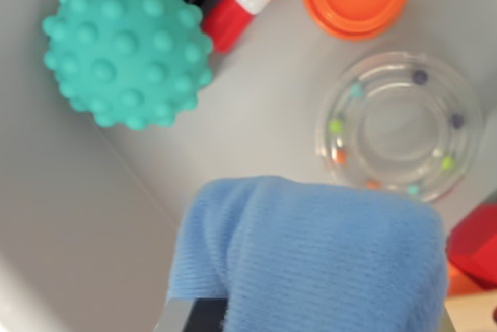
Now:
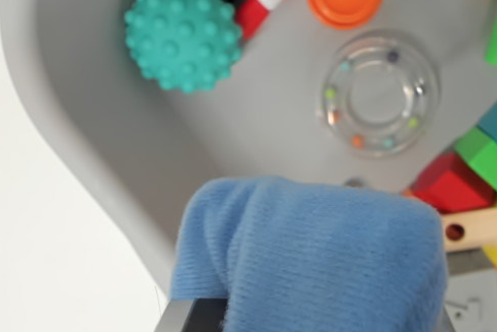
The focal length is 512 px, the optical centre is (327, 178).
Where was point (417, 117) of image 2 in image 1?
[453, 156]
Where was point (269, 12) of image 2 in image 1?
[251, 18]
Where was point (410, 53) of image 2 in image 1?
[444, 72]
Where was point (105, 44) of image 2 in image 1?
[14, 64]
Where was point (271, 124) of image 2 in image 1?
[256, 166]
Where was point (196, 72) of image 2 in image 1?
[144, 104]
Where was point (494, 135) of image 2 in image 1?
out of view
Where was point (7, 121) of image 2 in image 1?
out of view
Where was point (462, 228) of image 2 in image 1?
out of view
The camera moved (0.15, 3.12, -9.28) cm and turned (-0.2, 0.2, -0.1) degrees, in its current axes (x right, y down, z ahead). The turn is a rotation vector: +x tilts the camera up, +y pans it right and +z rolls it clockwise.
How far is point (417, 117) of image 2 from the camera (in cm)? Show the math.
In image 1: (453, 156)
Lens distortion: small
Corrected for the turn = (453, 156) rotated by (0.2, -0.2, 0.1) degrees = (451, 154)
Shift in y = 154 - 117 = 37 px
Pixels from centre = 154 - 178 = -24 px
Depth = (focal length · move down - pixels from centre · move ahead) / shift = (512 · 3.12 - (-24) · (-9.28)) / 37 = (1597.44 - 222.72) / 37 = 1374.72 / 37 = 37.2 cm
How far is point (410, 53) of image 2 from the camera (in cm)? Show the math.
In image 1: (444, 72)
Lens distortion: small
Corrected for the turn = (444, 72) rotated by (0.2, -0.2, 0.1) degrees = (442, 70)
Shift in x = 442 - 410 = 32 px
Pixels from centre = 442 - 327 = 115 px
Depth = (focal length · move right - pixels from centre · move ahead) / shift = (512 · 0.15 - 115 · (-9.28)) / 32 = (76.8 - (-1067.2)) / 32 = 1144 / 32 = 35.8 cm
